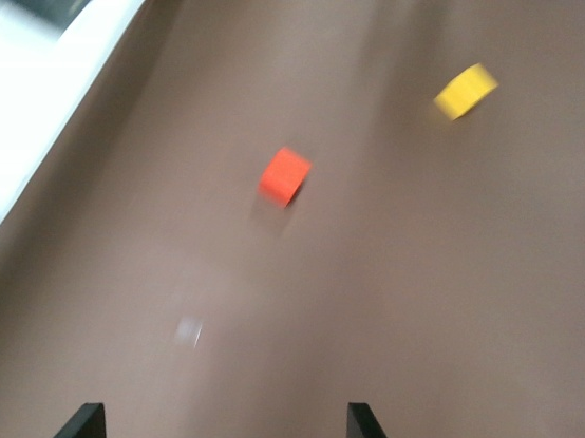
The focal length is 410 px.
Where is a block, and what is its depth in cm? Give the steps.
Pixel: (474, 83)
Opposite edges: (454, 79), (476, 104)
Apparent size = √((476 − 454)² + (104 − 79)²) = 33 px
Actual size ≈ 5.2 cm
Depth = focal length × actual size / apparent size = 410 × 5.2 / 33 = 64.6 cm
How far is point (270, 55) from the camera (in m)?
0.657
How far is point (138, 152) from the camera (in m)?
0.589
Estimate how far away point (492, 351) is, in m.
0.585
